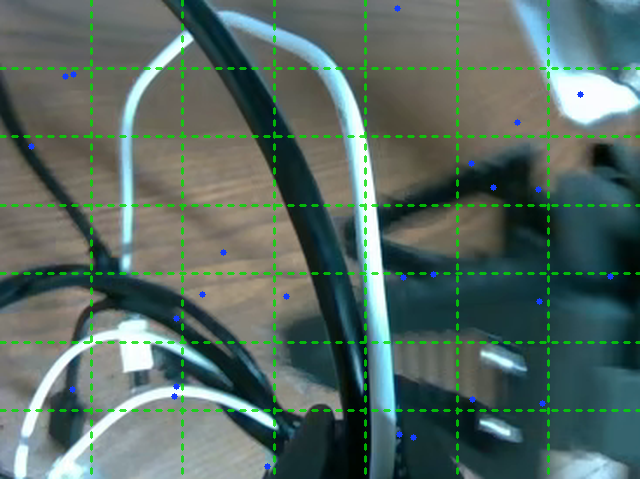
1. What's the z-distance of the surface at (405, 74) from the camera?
52.8 centimetres
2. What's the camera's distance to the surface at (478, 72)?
57.4 centimetres
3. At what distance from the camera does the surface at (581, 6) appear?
11.4 centimetres
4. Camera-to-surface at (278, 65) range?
46.7 centimetres
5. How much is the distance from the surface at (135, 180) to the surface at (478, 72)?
36.5 centimetres
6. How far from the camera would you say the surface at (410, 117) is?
51.8 centimetres
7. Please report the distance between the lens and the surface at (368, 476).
8.0 centimetres
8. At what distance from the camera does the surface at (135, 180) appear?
39.4 centimetres
